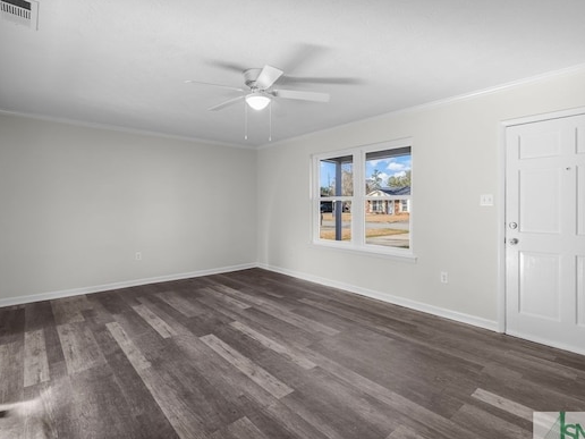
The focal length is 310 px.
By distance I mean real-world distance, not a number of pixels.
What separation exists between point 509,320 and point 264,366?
2505 millimetres

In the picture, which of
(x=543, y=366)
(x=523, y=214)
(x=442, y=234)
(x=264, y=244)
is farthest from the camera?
(x=264, y=244)

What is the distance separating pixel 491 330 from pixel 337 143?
10.2 feet

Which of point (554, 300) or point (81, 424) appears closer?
point (81, 424)

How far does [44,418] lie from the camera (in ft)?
6.19

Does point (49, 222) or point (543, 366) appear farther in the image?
point (49, 222)

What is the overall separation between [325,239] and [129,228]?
3.16m

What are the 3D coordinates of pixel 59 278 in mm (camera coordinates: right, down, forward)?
(-3264, 824, 4305)

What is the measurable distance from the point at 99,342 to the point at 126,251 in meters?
2.18

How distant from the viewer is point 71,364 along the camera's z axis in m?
2.52

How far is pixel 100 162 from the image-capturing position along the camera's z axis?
4.60 metres

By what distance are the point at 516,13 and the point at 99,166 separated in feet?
16.5

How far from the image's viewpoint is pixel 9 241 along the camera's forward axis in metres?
3.96

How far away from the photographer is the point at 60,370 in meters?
2.44

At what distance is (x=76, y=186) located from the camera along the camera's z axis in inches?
174

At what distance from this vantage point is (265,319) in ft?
11.6

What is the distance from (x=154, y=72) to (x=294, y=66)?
126 centimetres

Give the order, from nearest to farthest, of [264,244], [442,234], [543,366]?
[543,366] → [442,234] → [264,244]

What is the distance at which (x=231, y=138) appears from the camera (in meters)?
5.53

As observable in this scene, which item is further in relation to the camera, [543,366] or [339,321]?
[339,321]

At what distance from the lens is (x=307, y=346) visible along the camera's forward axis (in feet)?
9.46

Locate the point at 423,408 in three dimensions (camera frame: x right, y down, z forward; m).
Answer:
(0.83, 1.20, 2.00)

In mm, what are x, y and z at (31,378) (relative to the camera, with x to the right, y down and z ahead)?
(-1982, 1202, 2329)
